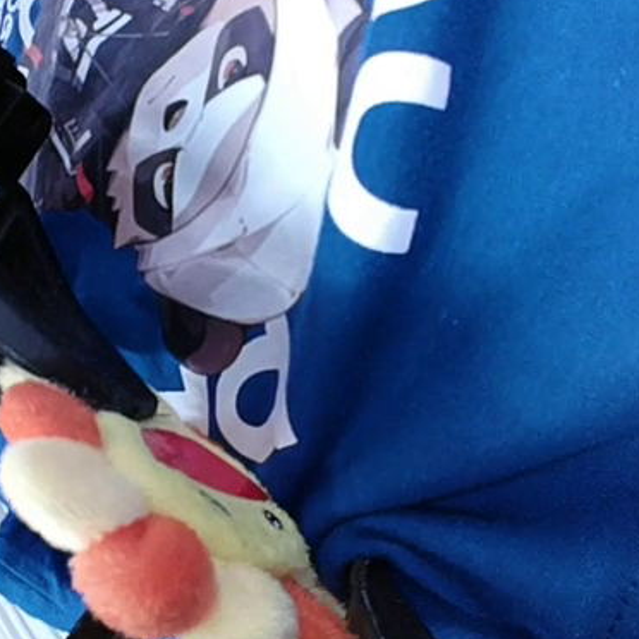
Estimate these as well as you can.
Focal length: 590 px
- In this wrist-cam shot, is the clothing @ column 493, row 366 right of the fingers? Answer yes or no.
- Yes
